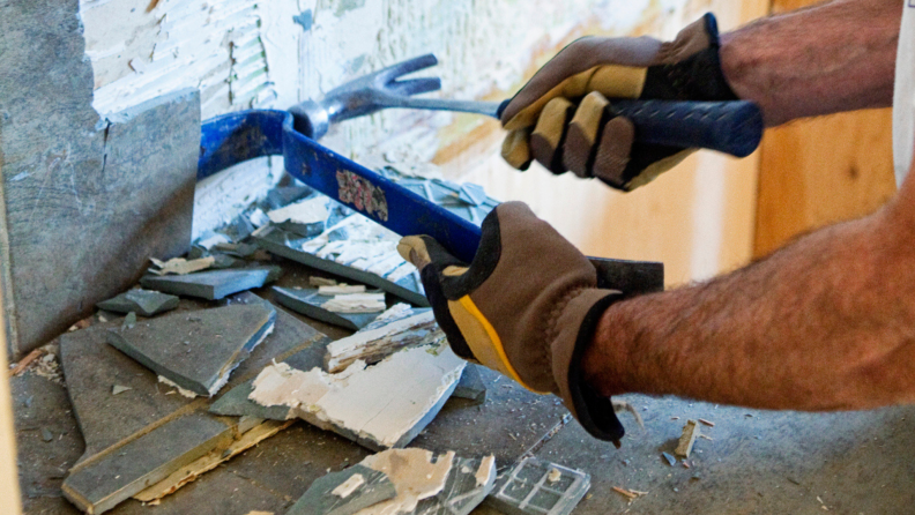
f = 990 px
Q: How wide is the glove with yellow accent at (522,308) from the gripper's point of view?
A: About 10.1 cm
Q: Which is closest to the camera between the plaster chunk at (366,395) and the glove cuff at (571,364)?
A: The glove cuff
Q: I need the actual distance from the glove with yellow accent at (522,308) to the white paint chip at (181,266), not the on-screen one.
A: About 37.5 cm
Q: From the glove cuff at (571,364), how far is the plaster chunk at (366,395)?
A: About 18.3 cm
